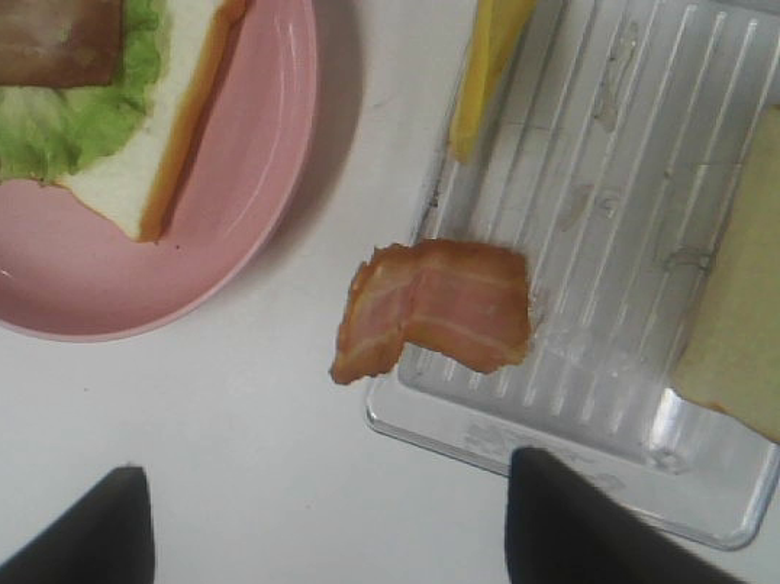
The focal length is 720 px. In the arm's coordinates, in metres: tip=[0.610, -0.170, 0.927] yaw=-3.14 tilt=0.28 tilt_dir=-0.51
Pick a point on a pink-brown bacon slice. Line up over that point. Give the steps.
Pink-brown bacon slice: pixel (453, 297)
Where the gripper would land: (398, 334)
Error right in the picture ≈ 0.015 m
Error up in the picture ≈ 0.003 m
Picture right, in the arm's axes = (cos(yaw), sin(yaw)) = (cos(-3.14), sin(-3.14)) = (-1.000, -0.002)
Picture up, in the arm's axes = (-sin(yaw), cos(yaw)) = (0.002, -1.000)
Move = error right × picture right + error up × picture up = 0.015 × (-1.000, -0.002) + 0.003 × (0.002, -1.000) = (-0.015, -0.003) m
Target = tip + move = (0.610, -0.170) + (-0.015, -0.003) = (0.595, -0.173) m
Distance to move = √((-0.015)² + (-0.003)²) = 0.015 m
Lined up before moving (within 0.02 m)? 0.015 < 0.02, so yes
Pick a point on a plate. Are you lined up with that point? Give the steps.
Plate: pixel (15, 249)
Where the gripper would land: (398, 334)
Error right in the picture ≈ -0.179 m
Error up in the picture ≈ 0.013 m
Picture right, in the arm's axes = (cos(yaw), sin(yaw)) = (cos(-3.14), sin(-3.14)) = (-1.000, -0.002)
Picture up, in the arm's axes = (-sin(yaw), cos(yaw)) = (0.002, -1.000)
Move = error right × picture right + error up × picture up = -0.179 × (-1.000, -0.002) + 0.013 × (0.002, -1.000) = (0.179, -0.013) m
Target = tip + move = (0.610, -0.170) + (0.179, -0.013) = (0.789, -0.183) m
Distance to move = √(0.179² + (-0.013)²) = 0.179 m
Lined up (within 0.02 m)? 0.179 ≥ 0.02, so no
